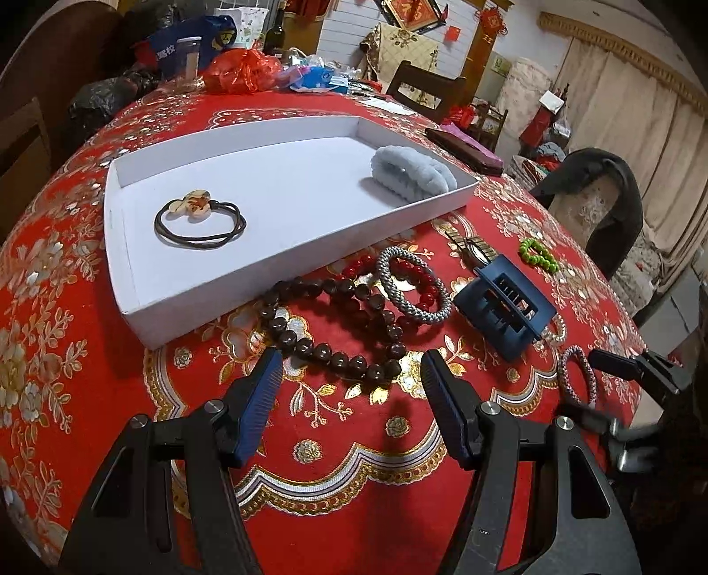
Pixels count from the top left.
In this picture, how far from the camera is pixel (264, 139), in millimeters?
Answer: 281 millimeters
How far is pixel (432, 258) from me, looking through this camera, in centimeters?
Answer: 21 centimeters
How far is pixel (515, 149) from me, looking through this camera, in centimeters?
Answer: 275 centimeters
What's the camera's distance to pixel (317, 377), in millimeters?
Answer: 128 millimeters
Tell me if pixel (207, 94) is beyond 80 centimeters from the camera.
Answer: no
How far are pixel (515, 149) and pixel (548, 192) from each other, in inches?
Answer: 97 inches
